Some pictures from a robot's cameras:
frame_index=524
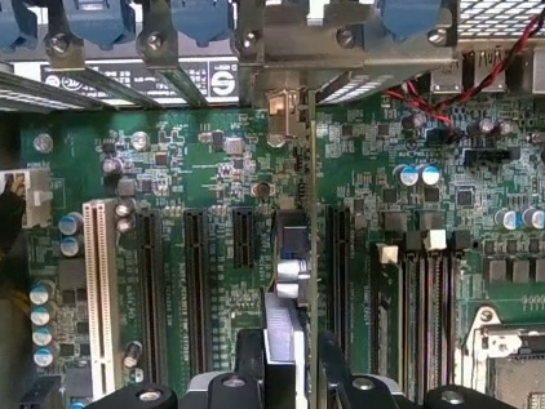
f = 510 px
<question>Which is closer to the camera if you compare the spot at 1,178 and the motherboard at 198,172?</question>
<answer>spot at 1,178</answer>
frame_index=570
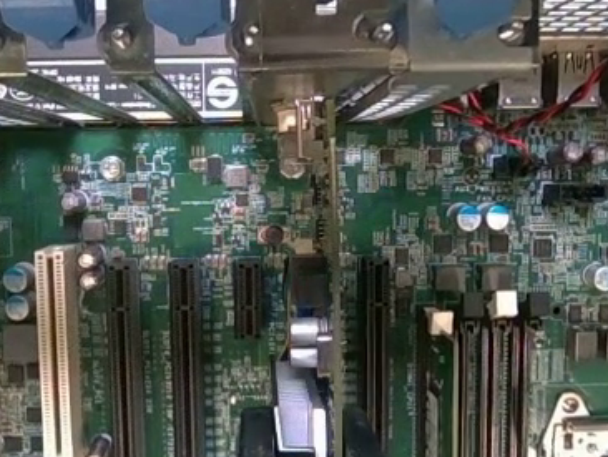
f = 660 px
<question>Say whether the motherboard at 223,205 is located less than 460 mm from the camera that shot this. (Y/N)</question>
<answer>Y</answer>
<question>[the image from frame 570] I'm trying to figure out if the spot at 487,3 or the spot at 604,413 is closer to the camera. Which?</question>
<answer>spot at 487,3</answer>
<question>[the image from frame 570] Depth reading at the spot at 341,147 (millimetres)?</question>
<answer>214</answer>
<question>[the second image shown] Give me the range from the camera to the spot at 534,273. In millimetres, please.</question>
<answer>223</answer>
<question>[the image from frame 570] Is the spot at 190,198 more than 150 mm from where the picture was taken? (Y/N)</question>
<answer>Y</answer>
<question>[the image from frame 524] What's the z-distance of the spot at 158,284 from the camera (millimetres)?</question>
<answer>219</answer>
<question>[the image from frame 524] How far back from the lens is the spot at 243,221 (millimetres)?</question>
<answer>213</answer>
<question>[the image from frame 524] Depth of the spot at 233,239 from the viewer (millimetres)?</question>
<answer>223</answer>
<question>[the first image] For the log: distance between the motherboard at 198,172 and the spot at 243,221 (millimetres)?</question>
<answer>30</answer>
